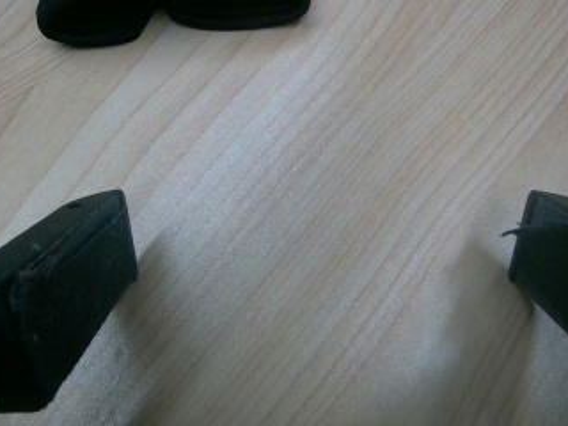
1. Please compute the straight-line distance between the spot at (146, 235) and the spot at (258, 61). [mm]
63 mm
2. Quick one: depth of the spot at (391, 29), in mm?
125 mm
3. From the camera, how far is the spot at (284, 135), in mm?
111 mm
4. How far is the spot at (167, 107) away from the spot at (391, 29), in mm?
76 mm
5. quick check: the spot at (146, 235) or the spot at (258, 61) closer to cam?
the spot at (146, 235)
6. The spot at (370, 242) is how far from the spot at (22, 22), in mm?
133 mm
